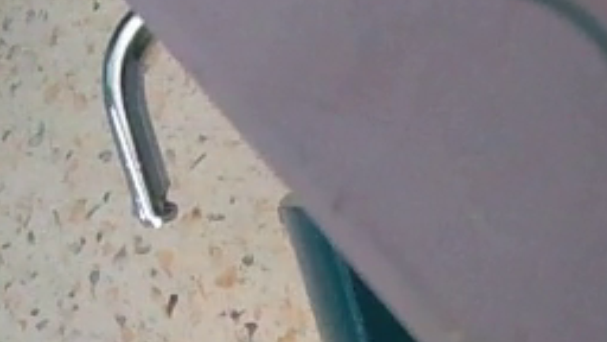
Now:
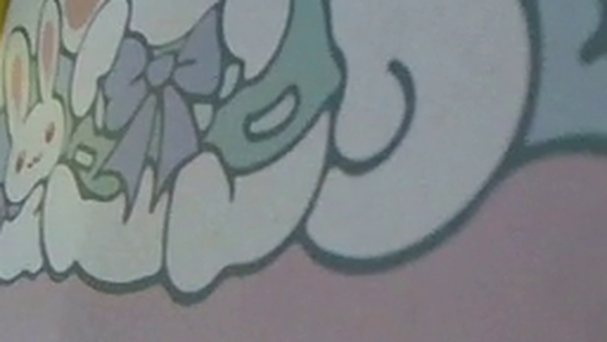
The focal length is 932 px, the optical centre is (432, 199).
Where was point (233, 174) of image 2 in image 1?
moved
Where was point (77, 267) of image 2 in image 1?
moved
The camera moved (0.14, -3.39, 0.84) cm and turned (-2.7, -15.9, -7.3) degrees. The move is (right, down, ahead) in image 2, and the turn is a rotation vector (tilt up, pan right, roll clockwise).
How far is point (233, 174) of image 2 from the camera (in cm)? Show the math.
Same point in image 1: it moved, so can't triangulate
Depth ~ 6.3 cm
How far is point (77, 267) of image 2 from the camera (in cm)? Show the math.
Same point in image 1: it moved, so can't triangulate
Depth ~ 7.8 cm
